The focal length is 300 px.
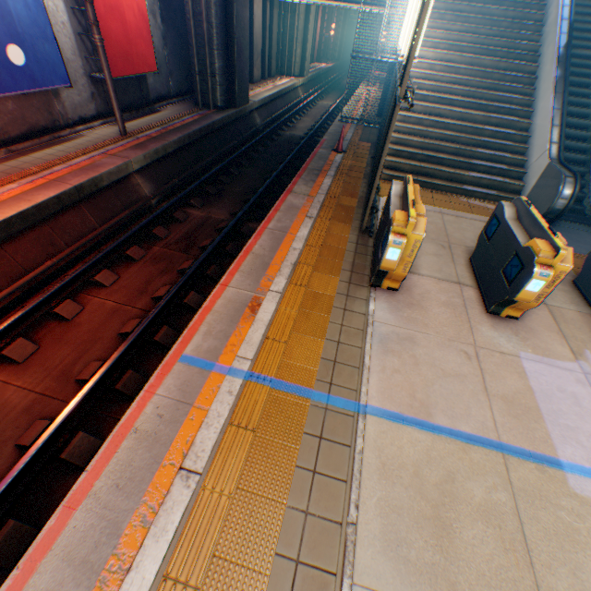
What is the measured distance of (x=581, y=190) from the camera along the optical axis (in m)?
8.88

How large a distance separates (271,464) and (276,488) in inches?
8.8

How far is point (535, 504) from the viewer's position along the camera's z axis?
2918 mm

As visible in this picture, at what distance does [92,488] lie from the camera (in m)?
2.69

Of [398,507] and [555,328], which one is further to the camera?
[555,328]

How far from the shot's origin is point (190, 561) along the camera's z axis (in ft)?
7.81

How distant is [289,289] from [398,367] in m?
2.07

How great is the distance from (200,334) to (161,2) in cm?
1458

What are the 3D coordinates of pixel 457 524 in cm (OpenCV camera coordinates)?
(150, 212, 273)

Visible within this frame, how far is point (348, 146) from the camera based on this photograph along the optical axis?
1132 cm

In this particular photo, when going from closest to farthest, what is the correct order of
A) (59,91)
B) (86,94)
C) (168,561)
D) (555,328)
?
(168,561) → (555,328) → (59,91) → (86,94)

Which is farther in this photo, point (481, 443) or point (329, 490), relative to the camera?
point (481, 443)

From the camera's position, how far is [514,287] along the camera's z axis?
4.35 m

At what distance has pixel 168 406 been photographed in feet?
10.8

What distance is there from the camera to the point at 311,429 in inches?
129

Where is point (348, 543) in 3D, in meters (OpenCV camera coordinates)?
(0.46, 2.16, 2.57)

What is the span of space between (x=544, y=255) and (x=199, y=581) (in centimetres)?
527

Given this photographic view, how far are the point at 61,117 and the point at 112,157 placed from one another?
2.47 metres

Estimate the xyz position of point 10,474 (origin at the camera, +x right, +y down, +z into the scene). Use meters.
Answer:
(-3.29, 2.06, 3.41)

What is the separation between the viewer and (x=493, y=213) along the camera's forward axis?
558 centimetres

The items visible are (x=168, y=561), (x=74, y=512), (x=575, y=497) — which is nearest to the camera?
(x=168, y=561)

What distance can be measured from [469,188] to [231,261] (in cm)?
707

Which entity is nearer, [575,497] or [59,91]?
[575,497]
